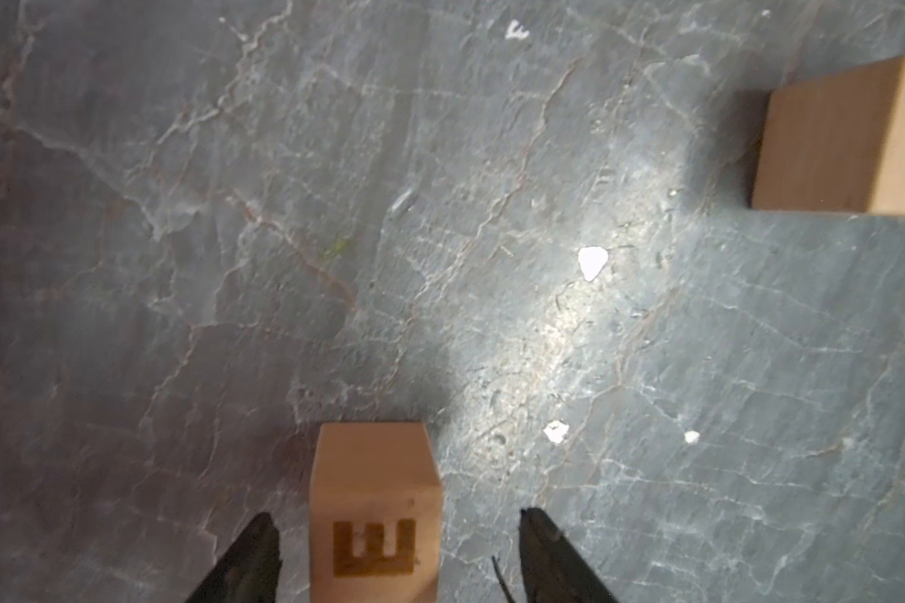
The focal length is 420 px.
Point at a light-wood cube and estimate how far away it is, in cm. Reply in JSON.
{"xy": [376, 482], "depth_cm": 9.7}
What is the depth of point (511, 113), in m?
0.111
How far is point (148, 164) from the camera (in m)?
0.106
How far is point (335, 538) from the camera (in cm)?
9.5
